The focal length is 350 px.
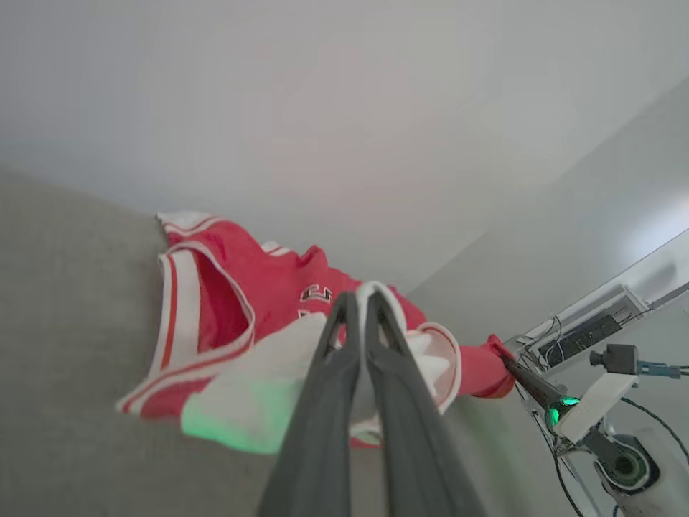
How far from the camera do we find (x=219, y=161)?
43.7 centimetres

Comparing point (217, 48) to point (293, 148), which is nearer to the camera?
point (217, 48)

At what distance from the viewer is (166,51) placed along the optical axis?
0.339 meters

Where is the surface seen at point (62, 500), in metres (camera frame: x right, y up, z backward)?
(-0.126, -0.109, -0.160)

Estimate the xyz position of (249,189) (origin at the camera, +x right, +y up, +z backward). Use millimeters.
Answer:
(-127, 93, -478)

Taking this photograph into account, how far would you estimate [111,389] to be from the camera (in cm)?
20.3

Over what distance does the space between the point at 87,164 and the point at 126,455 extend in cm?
33.8

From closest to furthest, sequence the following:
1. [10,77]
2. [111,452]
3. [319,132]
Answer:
[111,452], [10,77], [319,132]

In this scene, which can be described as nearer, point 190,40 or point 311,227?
point 190,40

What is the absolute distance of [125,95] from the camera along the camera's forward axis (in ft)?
1.175

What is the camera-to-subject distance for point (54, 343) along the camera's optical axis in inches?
7.89

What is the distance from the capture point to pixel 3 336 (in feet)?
0.616

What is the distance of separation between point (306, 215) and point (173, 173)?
188 millimetres

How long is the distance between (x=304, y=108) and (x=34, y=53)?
0.833 feet

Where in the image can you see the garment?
(278, 287)

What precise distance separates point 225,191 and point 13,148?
0.700 ft

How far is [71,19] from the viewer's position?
11.87 inches

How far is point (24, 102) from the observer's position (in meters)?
0.337
